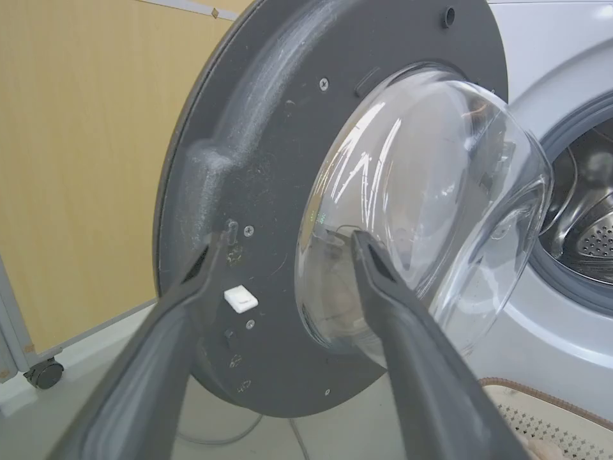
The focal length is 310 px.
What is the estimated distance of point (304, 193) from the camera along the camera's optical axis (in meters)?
0.223

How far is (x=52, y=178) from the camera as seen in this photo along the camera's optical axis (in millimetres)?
536

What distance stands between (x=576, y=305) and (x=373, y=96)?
0.511 meters

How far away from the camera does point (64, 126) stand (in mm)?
529

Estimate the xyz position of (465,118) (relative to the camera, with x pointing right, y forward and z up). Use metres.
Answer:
(0.120, 0.235, 0.084)

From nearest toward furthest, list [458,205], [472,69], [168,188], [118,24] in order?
[168,188] → [458,205] → [472,69] → [118,24]

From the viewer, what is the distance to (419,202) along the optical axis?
0.232m

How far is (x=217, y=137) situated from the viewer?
18.6 centimetres

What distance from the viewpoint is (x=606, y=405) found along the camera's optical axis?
494 millimetres

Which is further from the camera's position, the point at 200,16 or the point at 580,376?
the point at 200,16

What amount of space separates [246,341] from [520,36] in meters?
0.518

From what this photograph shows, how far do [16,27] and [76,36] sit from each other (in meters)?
0.088

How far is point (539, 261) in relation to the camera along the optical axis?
503 mm

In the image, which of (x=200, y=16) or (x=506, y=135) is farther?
(x=200, y=16)

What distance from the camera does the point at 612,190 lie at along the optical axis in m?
0.704

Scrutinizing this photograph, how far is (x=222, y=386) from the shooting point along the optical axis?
240 mm

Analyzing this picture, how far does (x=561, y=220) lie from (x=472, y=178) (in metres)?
0.731

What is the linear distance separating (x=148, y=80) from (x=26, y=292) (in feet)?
1.556

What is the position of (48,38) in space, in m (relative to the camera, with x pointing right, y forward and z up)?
(-0.422, 0.468, 0.314)

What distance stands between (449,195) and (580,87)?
0.353 meters

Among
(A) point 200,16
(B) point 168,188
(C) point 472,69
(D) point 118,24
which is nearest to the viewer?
(B) point 168,188

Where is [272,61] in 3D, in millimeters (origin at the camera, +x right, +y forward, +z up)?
(-21, 187, 103)

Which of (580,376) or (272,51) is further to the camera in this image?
(580,376)
